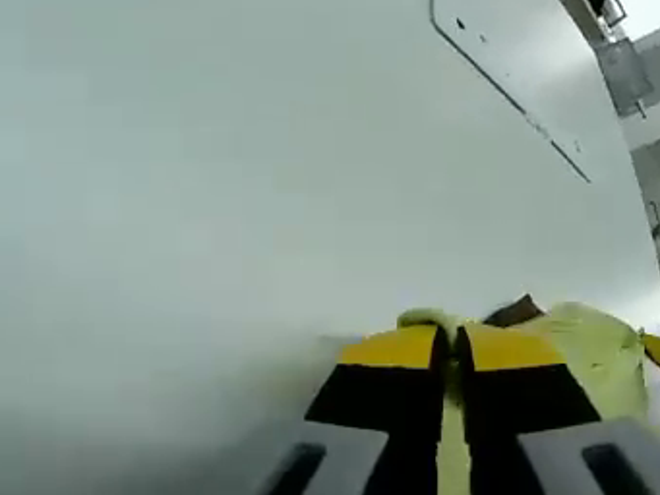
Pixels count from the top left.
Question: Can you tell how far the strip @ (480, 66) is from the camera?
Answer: About 26cm.

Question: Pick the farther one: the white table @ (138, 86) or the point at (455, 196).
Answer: The farther one is the point at (455, 196).

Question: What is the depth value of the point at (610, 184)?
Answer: I'd estimate 47cm.

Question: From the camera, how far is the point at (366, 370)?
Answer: Approximately 10cm.

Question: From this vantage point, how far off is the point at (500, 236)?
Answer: It's roughly 22cm from the lens.

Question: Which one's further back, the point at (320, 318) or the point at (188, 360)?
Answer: Farther: the point at (320, 318)

